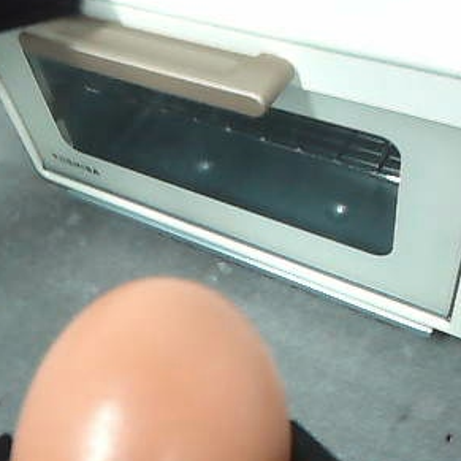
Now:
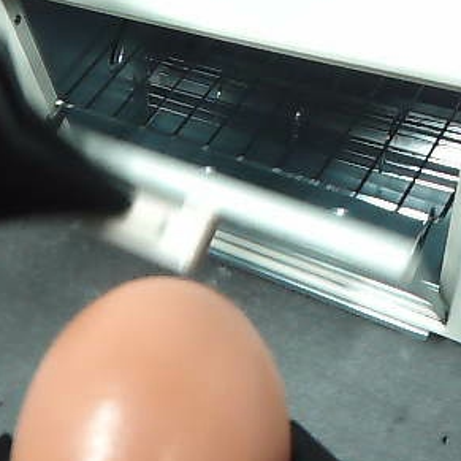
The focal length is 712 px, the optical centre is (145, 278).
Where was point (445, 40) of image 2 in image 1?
[452, 32]
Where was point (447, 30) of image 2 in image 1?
[453, 22]
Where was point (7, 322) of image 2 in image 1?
[4, 319]
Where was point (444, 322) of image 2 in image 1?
[448, 319]
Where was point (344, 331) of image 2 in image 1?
[346, 329]
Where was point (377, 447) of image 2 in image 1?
[380, 446]
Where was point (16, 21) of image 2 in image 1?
hidden
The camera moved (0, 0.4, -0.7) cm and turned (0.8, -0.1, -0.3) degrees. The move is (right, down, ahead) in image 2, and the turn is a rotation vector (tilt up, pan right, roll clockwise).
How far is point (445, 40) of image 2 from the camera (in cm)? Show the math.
Same point in image 1: (452, 32)
Lens distortion: small
Corrected for the turn = (452, 32) rotated by (-0.8, 0.1, 0.3) degrees = (453, 44)
Shift in x = 453 - 445 = 8 px, too small to triangulate
Depth ~ 27.4 cm
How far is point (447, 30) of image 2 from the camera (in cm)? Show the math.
Same point in image 1: (453, 22)
Lens distortion: small
Corrected for the turn = (453, 22) rotated by (-0.8, 0.1, 0.3) degrees = (454, 35)
Shift in x = 454 - 447 = 7 px, too small to triangulate
Depth ~ 27.6 cm
